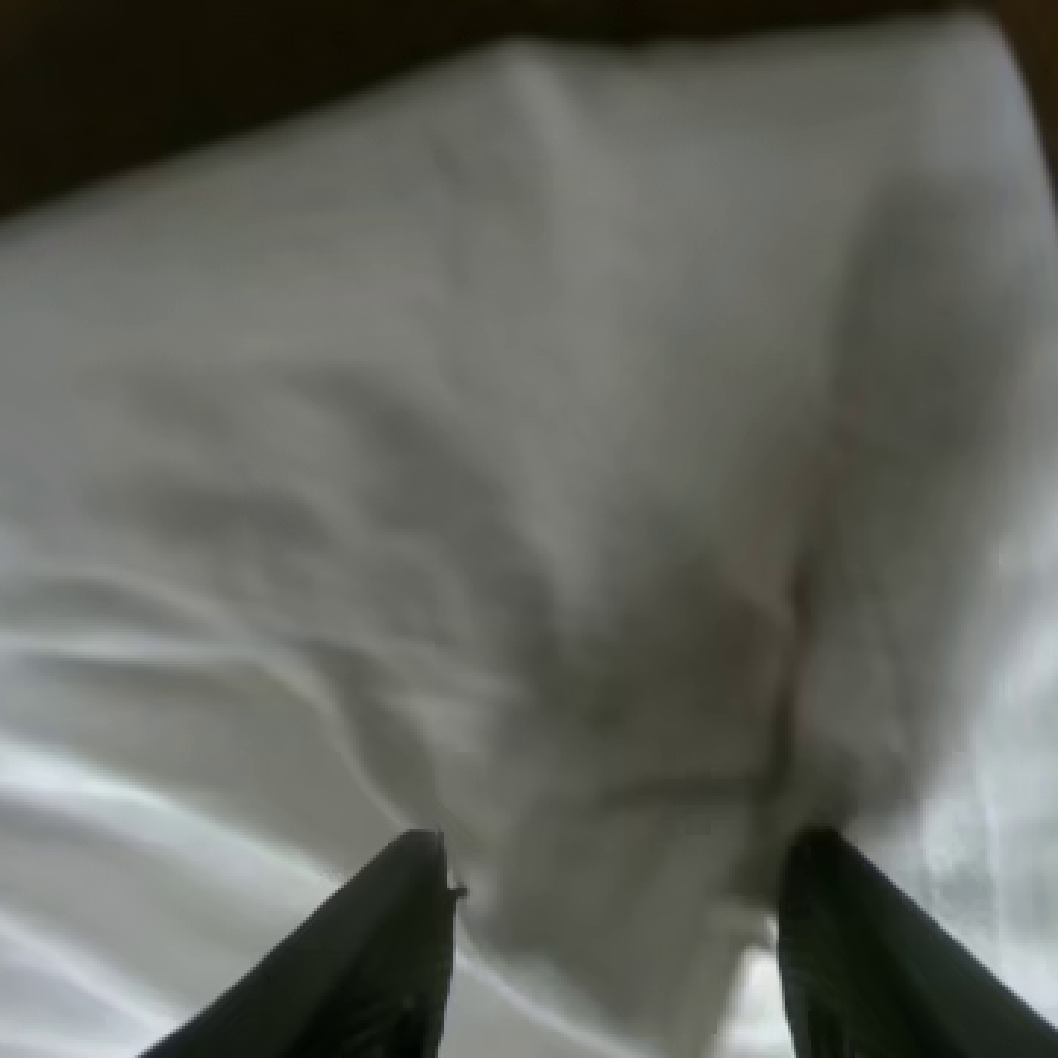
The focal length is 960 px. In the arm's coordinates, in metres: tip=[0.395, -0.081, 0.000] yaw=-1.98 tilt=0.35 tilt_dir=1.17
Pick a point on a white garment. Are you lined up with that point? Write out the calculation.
White garment: at (324, 501)
Where the gripper would land: (638, 824)
Offset right in the image ~ -0.035 m
Offset up in the image ~ 0.032 m
Image right, in the arm's axes = (cos(yaw), sin(yaw)) = (cos(-1.98), sin(-1.98)) = (-0.398, -0.917)
Image up, in the arm's axes = (-sin(yaw), cos(yaw)) = (0.917, -0.398)
Move = offset right * image right + offset up * image up = -0.035 * (-0.398, -0.917) + 0.032 * (0.917, -0.398) = (0.043, 0.019) m
New position = tip + move = (0.395, -0.081) + (0.043, 0.019) = (0.438, -0.062) m
Distance to move = sqrt(0.043**2 + 0.019**2) = 0.047 m
Lined up (within 0.02 m)? 0.047 >= 0.02, so no
